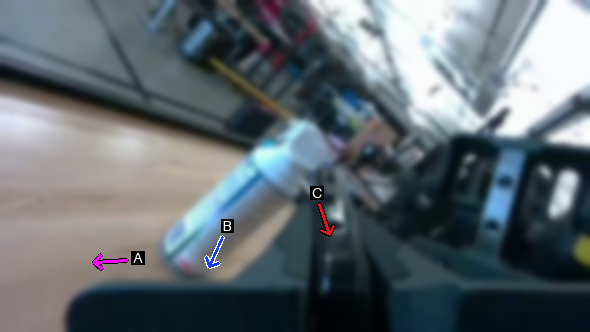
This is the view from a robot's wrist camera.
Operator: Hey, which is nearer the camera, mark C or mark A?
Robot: Mark C
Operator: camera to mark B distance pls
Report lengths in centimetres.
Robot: About 34cm
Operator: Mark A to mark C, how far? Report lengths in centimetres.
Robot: About 28cm
